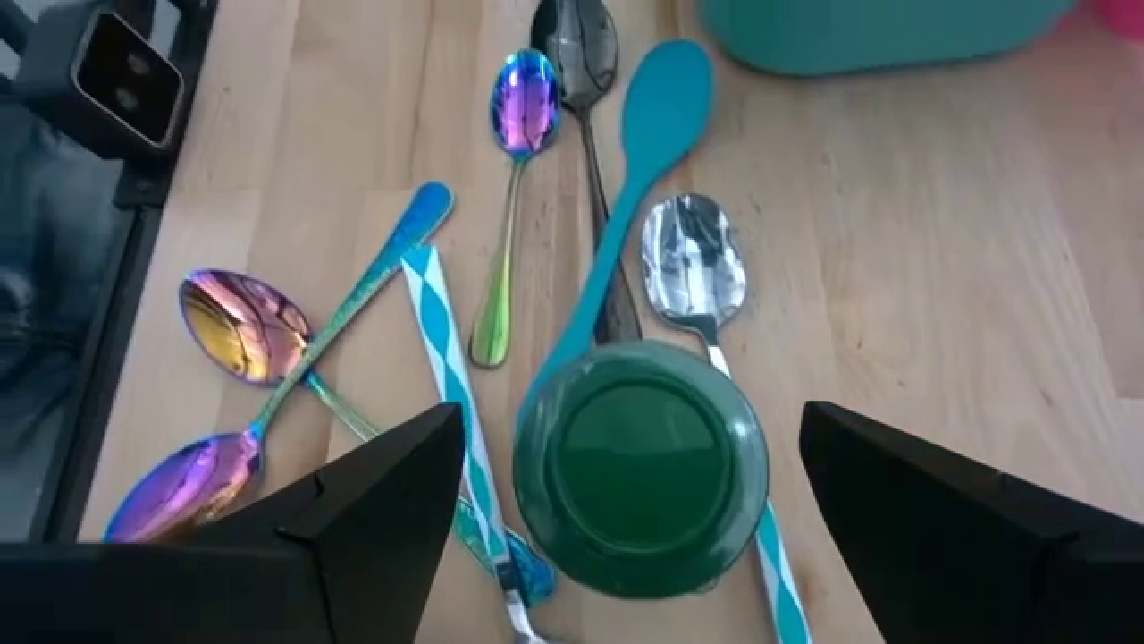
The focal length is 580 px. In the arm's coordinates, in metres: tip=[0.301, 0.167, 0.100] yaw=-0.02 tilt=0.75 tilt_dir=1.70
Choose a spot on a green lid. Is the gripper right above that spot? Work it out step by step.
Green lid: pixel (639, 469)
Spot straight below the gripper: (630, 422)
Gap right in the picture ≈ 0.001 m
Gap up in the picture ≈ -0.010 m
Picture right, in the arm's axes = (cos(yaw), sin(yaw)) = (cos(-0.02), sin(-0.02)) = (1.000, -0.020)
Picture up, in the arm's axes = (-sin(yaw), cos(yaw)) = (0.020, 1.000)
Move = gap right · picture right + gap up · picture up = 0.001 · (1.000, -0.020) + (-0.010) · (0.020, 1.000) = (0.001, -0.010) m
Target = tip + move = (0.301, 0.167) + (0.001, -0.010) = (0.302, 0.157) m
Distance to move = √(0.001² + (-0.010)²) = 0.010 m
Lined up (within 0.02 m)? 0.010 < 0.02, so yes
